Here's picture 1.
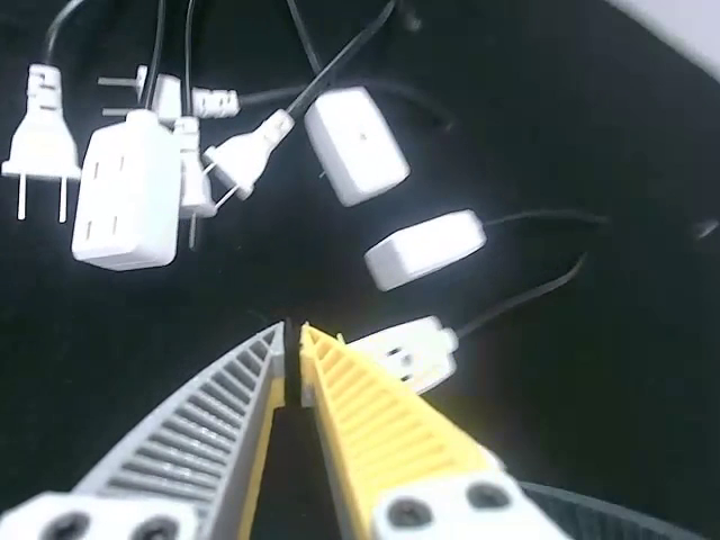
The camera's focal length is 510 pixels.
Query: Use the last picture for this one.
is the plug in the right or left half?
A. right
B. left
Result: B
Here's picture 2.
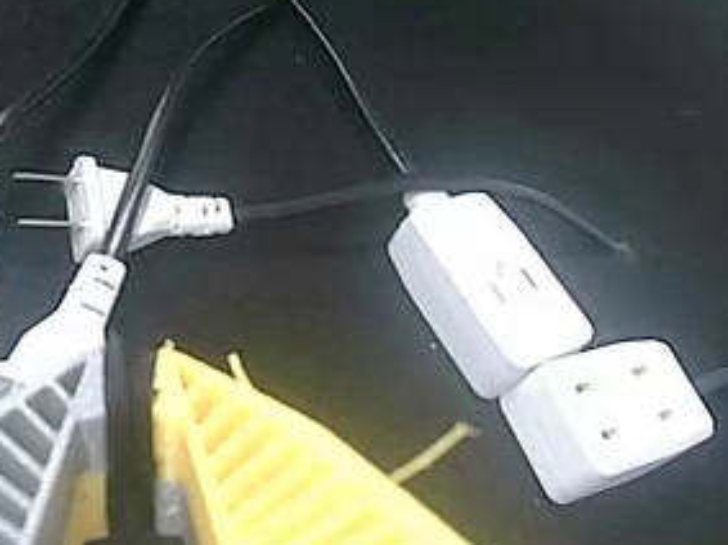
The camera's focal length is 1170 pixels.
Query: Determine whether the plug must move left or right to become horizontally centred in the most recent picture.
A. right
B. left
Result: B
